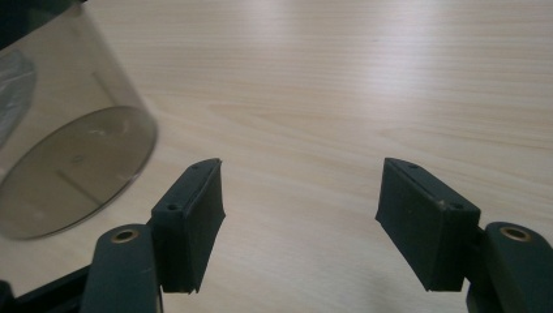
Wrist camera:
* **the surface at x=384, y=106 depth:** 0.209m
* **further back: the surface at x=401, y=294 or the surface at x=151, y=71:** The surface at x=151, y=71
* **the surface at x=388, y=148 depth (from camera):** 0.184m
* **the surface at x=133, y=268 vs the surface at x=329, y=192 nearer:** The surface at x=133, y=268
* **the surface at x=226, y=226 z-depth:** 0.172m
